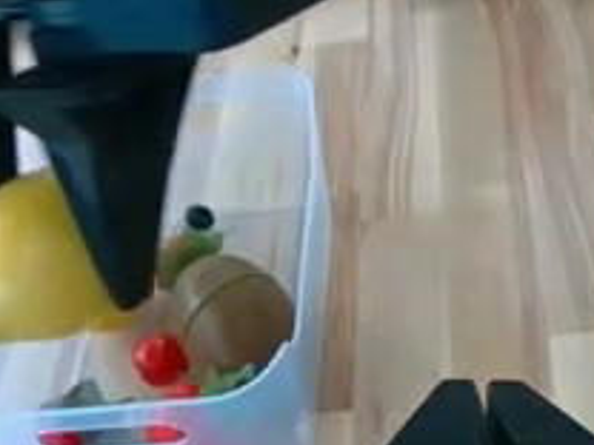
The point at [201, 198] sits 53.9cm from the camera.
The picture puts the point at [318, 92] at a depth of 59.1cm.
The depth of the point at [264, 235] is 50.5cm.
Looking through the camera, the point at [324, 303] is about 46.2cm away.
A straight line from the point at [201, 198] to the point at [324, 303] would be 11.6cm long.
